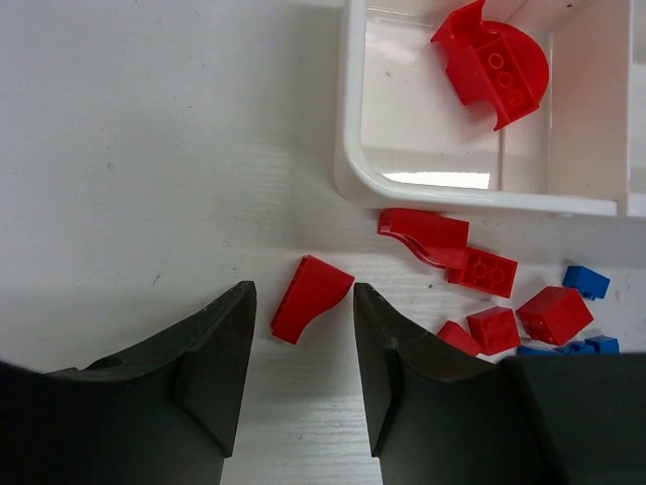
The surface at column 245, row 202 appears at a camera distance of 15.4 centimeters.
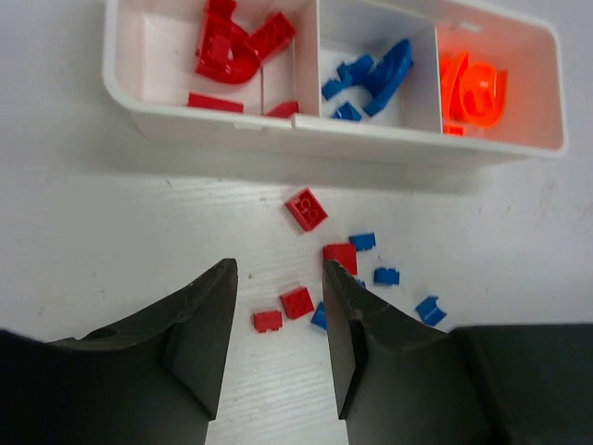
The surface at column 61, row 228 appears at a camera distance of 19.0 centimeters.
